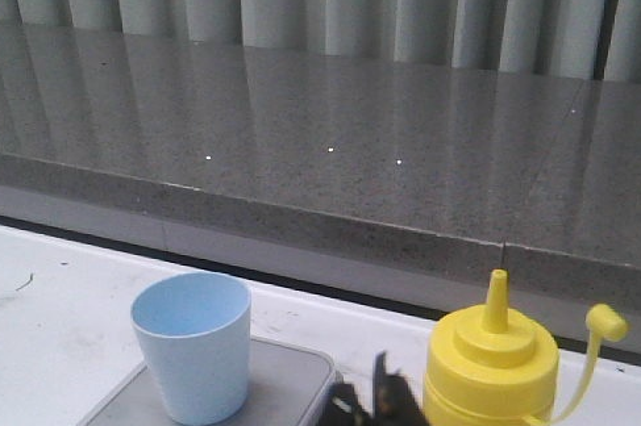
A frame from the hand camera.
Poking the bottle at 491,360 so it moves away from the image's vertical centre line: left or right side?
[A] right
[B] left
Answer: [B] left
Suppose the cup at 191,317 and a cup placed at the exact middle of the image trade positions. Which way does the cup at 191,317 travel, right or left?
[A] left
[B] right
Answer: [B] right
Trimming the picture from its left side, which would disappear sooner: the cup at 191,317 or the bottle at 491,360?
[A] the cup
[B] the bottle
Answer: [A] the cup
